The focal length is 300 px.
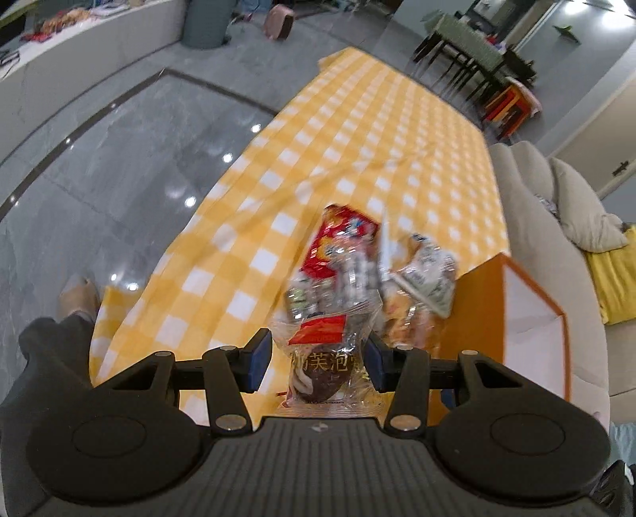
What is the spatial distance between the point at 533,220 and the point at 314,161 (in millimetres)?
831

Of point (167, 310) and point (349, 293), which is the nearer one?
point (167, 310)

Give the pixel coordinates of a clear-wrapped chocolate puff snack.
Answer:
[322,366]

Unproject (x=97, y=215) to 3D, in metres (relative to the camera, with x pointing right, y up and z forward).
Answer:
(-0.624, 0.141, 0.653)

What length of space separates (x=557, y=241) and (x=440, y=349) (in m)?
0.841

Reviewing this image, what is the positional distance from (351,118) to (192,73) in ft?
3.322

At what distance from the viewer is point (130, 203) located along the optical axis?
71.1cm

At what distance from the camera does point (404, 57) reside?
8.181ft

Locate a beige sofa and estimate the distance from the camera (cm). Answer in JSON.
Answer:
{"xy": [554, 225], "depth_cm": 86.5}

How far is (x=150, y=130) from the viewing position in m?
0.844

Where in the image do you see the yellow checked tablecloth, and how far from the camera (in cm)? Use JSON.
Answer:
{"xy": [358, 139], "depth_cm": 53.3}

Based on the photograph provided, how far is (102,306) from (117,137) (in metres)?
0.806

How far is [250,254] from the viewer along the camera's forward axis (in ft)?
1.098

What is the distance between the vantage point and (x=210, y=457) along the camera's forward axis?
4.9 cm

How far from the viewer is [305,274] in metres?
0.343

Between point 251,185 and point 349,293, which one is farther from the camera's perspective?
point 251,185

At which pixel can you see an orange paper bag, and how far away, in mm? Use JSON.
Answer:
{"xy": [533, 318], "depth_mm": 423}

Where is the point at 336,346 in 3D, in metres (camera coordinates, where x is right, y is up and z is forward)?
(0.008, -0.037, 0.130)

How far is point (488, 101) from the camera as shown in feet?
8.086

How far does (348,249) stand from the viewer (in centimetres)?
34.5

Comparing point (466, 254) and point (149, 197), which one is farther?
point (149, 197)
